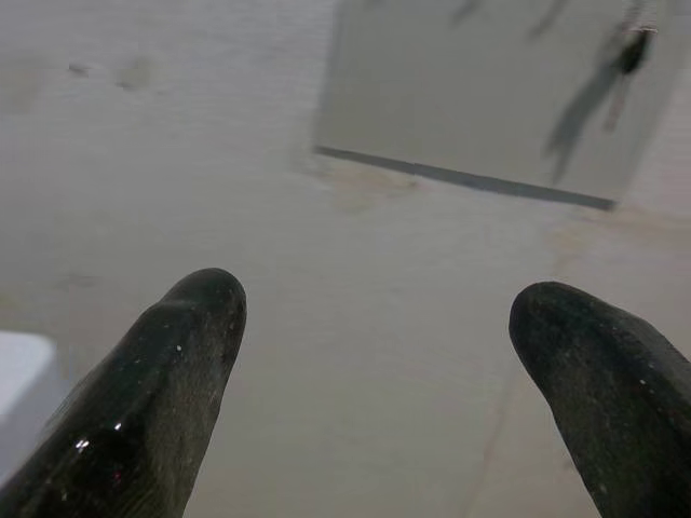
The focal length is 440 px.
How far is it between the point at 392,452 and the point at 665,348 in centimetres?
43.8

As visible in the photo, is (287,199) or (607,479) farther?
(287,199)

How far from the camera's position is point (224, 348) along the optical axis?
87 millimetres

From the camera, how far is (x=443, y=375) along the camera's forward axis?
42.3 cm

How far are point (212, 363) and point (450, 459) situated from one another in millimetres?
470

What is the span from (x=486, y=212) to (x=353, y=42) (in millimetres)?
162

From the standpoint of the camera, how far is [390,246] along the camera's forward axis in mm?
350

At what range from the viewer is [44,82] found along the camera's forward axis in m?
0.263

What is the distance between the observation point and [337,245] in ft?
1.123

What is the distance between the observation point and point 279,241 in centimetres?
33.3

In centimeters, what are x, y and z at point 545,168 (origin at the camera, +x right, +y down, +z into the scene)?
(15.1, -6.9, 33.7)

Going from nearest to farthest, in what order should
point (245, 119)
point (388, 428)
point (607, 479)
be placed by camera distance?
point (607, 479) → point (245, 119) → point (388, 428)

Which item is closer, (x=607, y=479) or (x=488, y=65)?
(x=607, y=479)

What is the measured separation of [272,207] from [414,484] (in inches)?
14.25

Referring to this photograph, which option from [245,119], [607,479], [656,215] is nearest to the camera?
[607,479]

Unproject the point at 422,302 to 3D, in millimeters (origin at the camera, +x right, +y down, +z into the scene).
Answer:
(63, 38, 380)

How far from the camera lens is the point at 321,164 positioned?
31.1 cm

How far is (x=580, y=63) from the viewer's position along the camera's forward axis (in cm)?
30.1

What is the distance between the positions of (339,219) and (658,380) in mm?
279

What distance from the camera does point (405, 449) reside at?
0.464 metres

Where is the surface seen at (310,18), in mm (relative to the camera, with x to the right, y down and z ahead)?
(-24, -146, 266)

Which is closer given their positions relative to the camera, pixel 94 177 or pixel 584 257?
pixel 94 177

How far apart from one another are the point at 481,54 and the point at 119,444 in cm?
30.6
